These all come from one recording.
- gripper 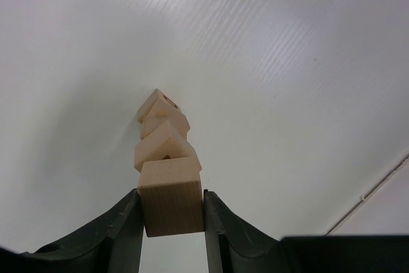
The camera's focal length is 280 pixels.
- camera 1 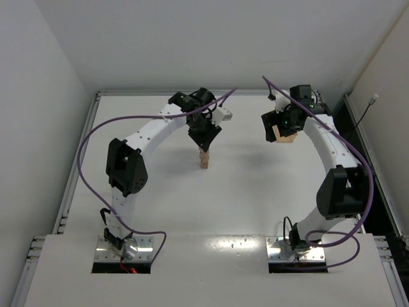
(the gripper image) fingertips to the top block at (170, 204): 0.014 m
